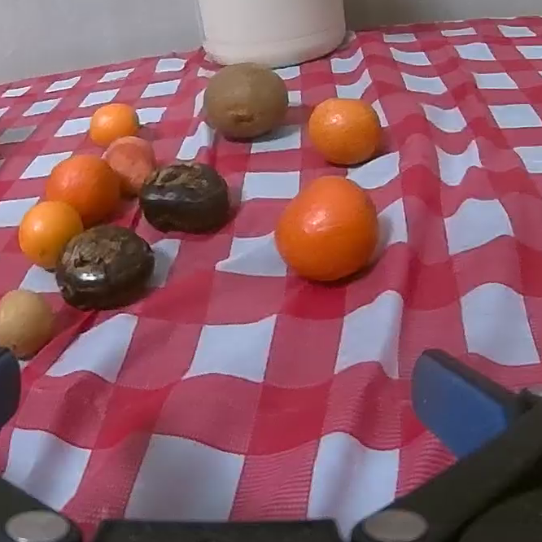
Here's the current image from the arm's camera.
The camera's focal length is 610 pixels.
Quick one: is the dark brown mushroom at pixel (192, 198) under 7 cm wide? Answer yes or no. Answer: yes
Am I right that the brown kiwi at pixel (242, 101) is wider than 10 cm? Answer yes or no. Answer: no
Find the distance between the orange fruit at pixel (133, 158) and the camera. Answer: approximately 32.4 cm
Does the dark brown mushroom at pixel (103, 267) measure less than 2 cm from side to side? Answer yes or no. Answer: no
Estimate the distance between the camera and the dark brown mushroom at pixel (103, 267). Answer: approximately 24.0 cm
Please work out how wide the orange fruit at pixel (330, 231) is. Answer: approximately 4.0 cm
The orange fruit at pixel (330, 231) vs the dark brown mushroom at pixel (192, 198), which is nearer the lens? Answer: the orange fruit
